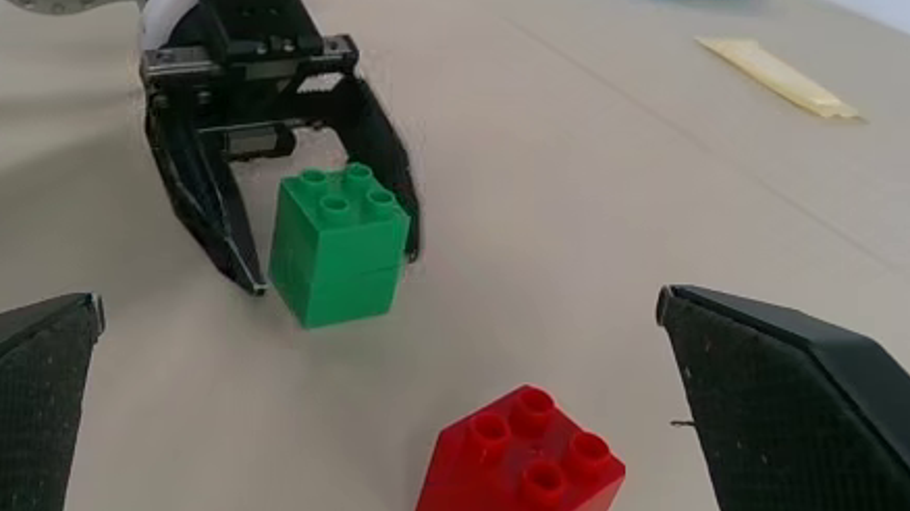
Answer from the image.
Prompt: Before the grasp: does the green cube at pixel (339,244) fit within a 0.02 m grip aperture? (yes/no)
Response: no

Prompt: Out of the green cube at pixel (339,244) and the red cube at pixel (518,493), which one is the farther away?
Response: the green cube

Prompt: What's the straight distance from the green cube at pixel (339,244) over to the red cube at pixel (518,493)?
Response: approx. 0.096 m

